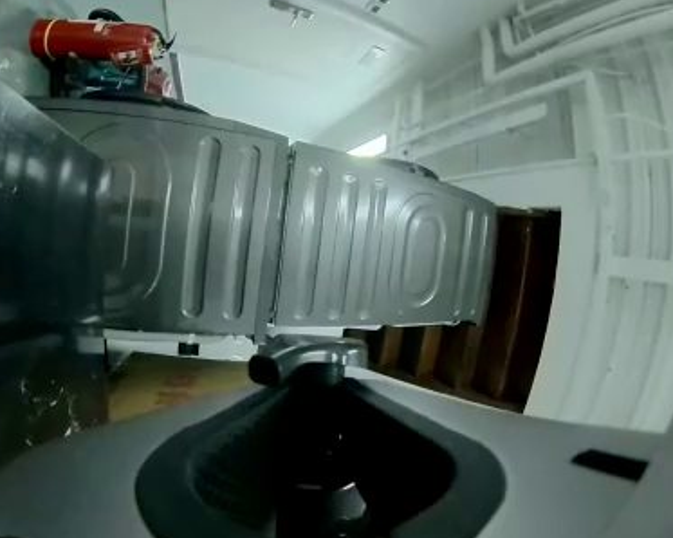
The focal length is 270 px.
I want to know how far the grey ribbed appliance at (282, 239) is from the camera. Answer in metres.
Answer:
The depth is 0.641 m.
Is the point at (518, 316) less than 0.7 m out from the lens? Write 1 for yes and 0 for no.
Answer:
0
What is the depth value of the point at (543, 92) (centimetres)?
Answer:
About 124.8 cm from the camera.
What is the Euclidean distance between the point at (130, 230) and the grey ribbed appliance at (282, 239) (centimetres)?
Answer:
approx 34.4 cm
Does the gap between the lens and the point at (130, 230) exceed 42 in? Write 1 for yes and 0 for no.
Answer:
0
